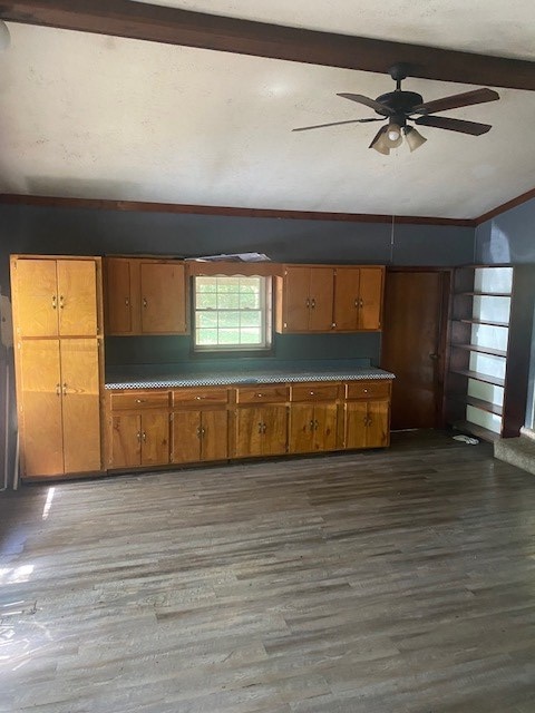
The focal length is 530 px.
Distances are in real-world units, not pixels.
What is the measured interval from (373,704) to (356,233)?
4.68m

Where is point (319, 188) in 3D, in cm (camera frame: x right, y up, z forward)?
(50, 163, 515)

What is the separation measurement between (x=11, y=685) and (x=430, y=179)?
5019 mm

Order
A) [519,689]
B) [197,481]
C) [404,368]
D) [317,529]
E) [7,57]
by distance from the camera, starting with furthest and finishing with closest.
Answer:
[404,368] → [197,481] → [317,529] → [7,57] → [519,689]

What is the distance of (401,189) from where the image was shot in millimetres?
5312

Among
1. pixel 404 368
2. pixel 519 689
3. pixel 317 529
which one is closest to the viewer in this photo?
pixel 519 689

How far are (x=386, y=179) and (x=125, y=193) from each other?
247 centimetres

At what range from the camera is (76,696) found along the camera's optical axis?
91.7 inches

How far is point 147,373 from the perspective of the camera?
5.29 metres

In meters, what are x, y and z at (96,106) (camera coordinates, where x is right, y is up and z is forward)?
(-1.14, 1.67, 3.54)

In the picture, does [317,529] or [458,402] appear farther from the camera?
[458,402]

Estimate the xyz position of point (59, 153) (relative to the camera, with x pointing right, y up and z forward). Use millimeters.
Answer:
(-1616, 1581, 4113)

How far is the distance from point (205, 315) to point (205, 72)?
8.86 feet

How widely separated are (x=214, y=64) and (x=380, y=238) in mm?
3275

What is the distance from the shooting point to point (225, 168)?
4566 mm

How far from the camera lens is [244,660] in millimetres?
2568

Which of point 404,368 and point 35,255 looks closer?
point 35,255

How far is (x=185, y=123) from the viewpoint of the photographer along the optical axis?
3.81m

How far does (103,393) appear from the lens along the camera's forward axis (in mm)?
4777

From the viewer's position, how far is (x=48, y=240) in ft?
16.4

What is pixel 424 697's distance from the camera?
2.34m

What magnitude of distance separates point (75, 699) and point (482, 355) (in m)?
5.40

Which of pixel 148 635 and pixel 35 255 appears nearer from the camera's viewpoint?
pixel 148 635
